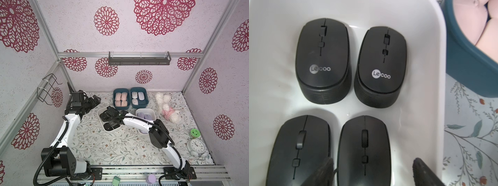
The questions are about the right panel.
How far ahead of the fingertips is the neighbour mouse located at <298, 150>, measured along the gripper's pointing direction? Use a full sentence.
Along the tool axis, the neighbour mouse located at <298, 150> sits beyond the tool tip by 2.1 cm.
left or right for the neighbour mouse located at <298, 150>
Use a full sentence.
With the gripper as reference, the neighbour mouse located at <298, 150> sits to the left.
